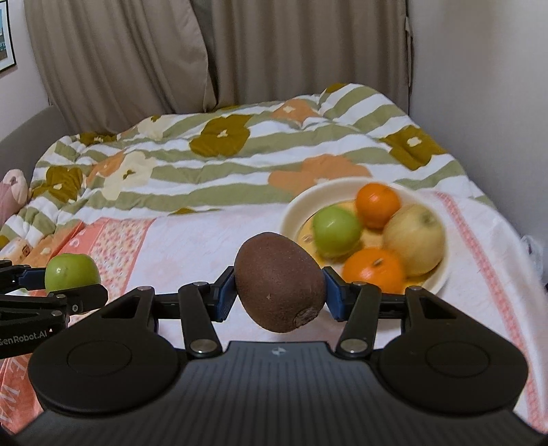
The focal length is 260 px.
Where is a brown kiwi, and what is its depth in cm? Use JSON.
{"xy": [279, 283], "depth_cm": 11.4}
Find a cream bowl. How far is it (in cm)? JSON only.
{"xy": [291, 213], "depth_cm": 30.3}
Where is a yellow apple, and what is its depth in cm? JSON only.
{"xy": [414, 240], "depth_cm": 21.5}
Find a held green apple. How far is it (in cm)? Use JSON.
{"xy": [70, 273], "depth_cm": 13.8}
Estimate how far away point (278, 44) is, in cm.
106.0
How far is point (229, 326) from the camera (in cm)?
23.6
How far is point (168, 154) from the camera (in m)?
0.90
